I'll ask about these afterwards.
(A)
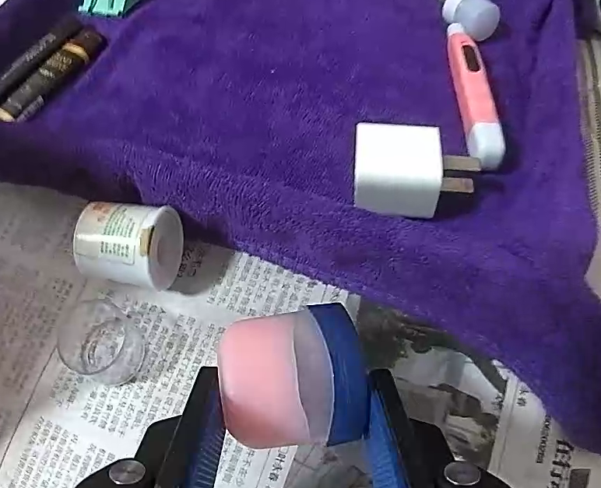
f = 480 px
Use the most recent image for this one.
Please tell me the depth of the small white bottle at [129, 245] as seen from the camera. ~150 millimetres
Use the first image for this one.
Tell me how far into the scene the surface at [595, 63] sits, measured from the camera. ~219 millimetres
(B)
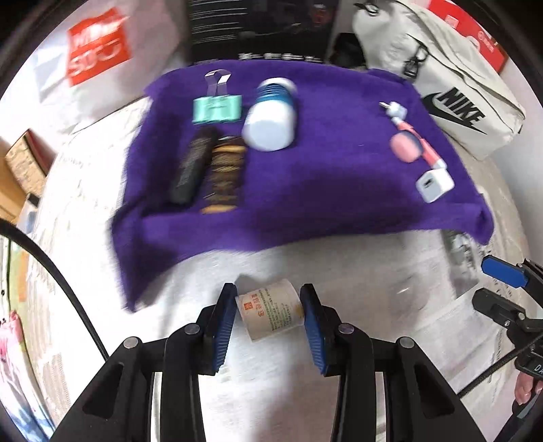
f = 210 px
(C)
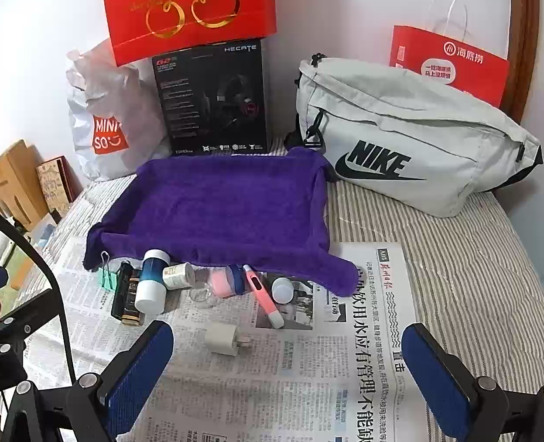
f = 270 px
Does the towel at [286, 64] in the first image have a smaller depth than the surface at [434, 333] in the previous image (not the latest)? nope
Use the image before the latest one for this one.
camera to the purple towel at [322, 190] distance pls ~157 millimetres
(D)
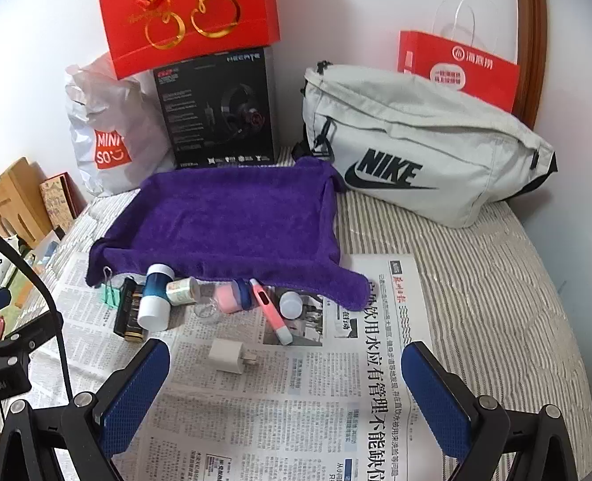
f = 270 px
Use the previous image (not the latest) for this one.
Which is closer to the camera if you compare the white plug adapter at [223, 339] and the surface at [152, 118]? the white plug adapter at [223, 339]
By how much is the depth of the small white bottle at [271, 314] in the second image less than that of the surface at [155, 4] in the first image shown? 167 millimetres
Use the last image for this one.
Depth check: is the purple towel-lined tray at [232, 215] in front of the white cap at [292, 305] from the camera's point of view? nope
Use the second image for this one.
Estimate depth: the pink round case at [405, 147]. ~167 millimetres
